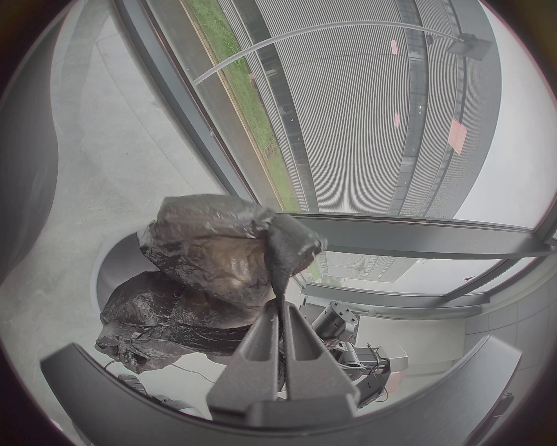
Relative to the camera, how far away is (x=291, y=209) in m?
0.782

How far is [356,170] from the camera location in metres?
0.495

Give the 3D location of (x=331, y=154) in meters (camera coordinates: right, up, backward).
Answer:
(0.184, 0.240, -0.478)

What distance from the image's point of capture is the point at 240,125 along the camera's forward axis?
46.8 centimetres

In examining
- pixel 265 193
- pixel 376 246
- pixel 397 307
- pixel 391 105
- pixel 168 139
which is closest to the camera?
pixel 391 105

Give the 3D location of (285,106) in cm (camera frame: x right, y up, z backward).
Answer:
(2.3, 35.8, -39.1)

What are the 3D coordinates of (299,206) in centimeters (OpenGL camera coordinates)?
(10.5, 8.4, -75.4)

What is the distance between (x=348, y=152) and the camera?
45.2 centimetres

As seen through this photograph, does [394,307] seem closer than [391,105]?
No

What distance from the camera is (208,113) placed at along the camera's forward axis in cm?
43.9

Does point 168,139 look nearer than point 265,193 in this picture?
Yes

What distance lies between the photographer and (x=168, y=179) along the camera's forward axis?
40.9cm

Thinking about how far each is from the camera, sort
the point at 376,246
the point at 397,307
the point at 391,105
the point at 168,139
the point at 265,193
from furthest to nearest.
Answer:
the point at 397,307
the point at 265,193
the point at 376,246
the point at 168,139
the point at 391,105

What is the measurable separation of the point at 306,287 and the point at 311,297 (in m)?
0.224

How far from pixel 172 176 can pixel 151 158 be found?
0.295 feet

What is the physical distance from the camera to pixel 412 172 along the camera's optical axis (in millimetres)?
415

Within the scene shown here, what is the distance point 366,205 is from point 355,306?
5.908ft

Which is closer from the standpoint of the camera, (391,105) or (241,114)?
(391,105)

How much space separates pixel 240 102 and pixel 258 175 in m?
0.309

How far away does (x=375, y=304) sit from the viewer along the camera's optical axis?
1.533 metres

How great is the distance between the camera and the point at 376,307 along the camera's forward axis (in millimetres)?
1654

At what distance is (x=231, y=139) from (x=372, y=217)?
700 mm

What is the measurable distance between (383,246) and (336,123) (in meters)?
0.506
